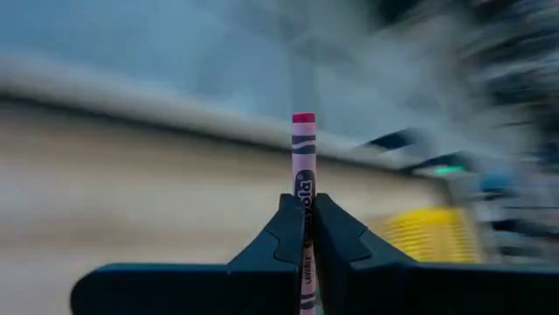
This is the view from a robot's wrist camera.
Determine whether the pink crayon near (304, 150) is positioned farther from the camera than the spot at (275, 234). yes
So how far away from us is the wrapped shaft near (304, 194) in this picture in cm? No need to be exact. 10cm
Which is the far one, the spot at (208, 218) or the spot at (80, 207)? the spot at (208, 218)
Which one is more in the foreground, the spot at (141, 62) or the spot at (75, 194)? the spot at (75, 194)
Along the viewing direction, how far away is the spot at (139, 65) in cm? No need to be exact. 111cm
